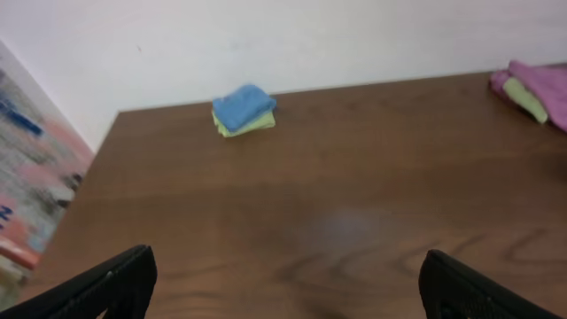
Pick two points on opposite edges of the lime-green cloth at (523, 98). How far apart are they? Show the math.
Actual size ≈ 13.4 cm
Edge pixels: (506, 81), (546, 120)
Size in pixels = √((546 − 506)² + (120 − 81)²) = 56 px
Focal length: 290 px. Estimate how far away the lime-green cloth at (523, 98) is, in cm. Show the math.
Depth = focal length × actual size ÷ size in pixels = 290 × 13.4 ÷ 56 = 69.4 cm
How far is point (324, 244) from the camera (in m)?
0.545
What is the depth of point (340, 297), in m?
0.479
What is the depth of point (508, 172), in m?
0.614
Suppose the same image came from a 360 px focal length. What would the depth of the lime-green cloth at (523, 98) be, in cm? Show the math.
Depth = focal length × actual size ÷ size in pixels = 360 × 13.4 ÷ 56 = 86.1 cm
